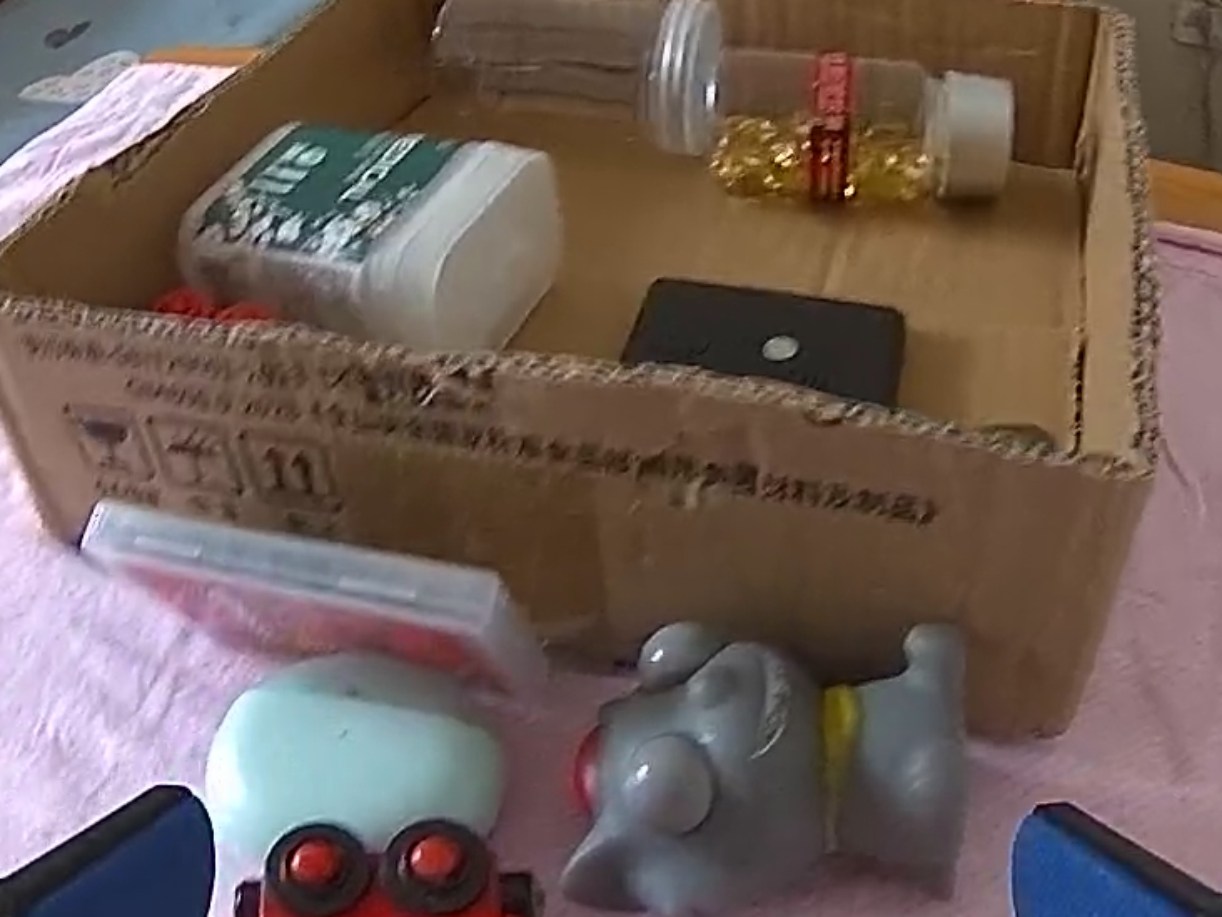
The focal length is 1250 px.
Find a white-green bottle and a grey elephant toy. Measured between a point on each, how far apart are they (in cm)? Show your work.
White-green bottle: pixel (369, 224), depth ≈ 29.3 cm
Grey elephant toy: pixel (758, 785), depth ≈ 20.7 cm
Difference in the image plane ≈ 14.3 cm
Depth difference = 29.3 - 20.7 = 8.6 cm
Total distance = √(difference in the image plane² + depth difference²) = √(14.3² + 8.6²) = 16.7 cm
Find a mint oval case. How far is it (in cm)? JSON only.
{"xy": [351, 759], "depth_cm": 22.9}
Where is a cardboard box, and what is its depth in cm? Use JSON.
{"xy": [591, 441], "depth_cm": 22.2}
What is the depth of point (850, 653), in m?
0.237
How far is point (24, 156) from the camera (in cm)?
46.2
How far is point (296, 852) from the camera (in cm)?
20.5
